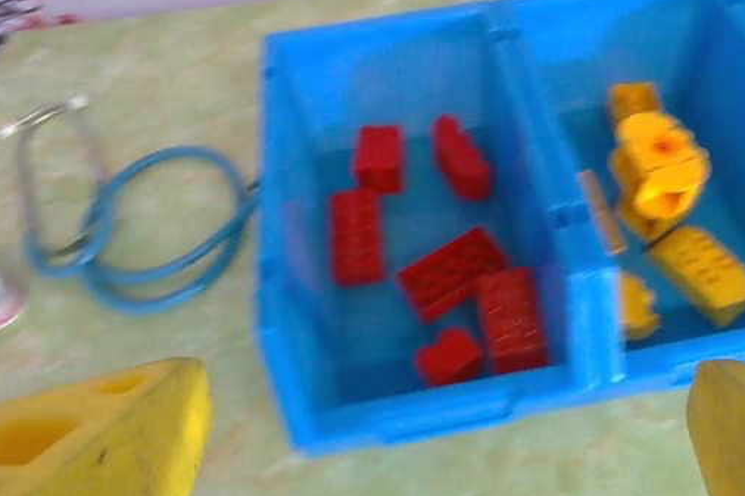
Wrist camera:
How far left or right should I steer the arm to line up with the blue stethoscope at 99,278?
left: 0.240 meters
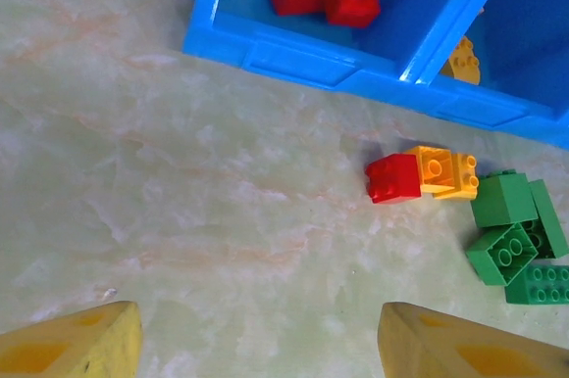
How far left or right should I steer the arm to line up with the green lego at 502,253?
right: 0.193 meters
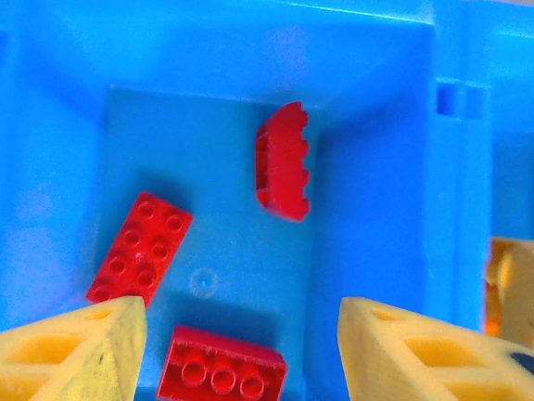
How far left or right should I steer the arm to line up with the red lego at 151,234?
left: 0.049 meters
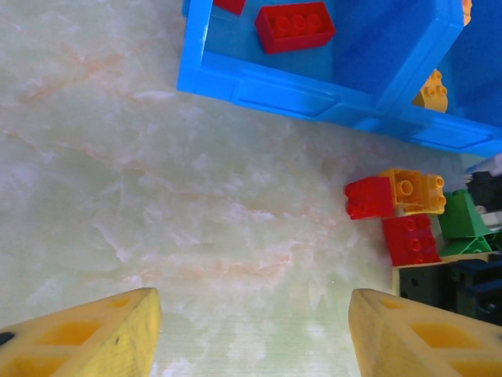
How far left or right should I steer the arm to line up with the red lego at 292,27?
right: 0.029 meters
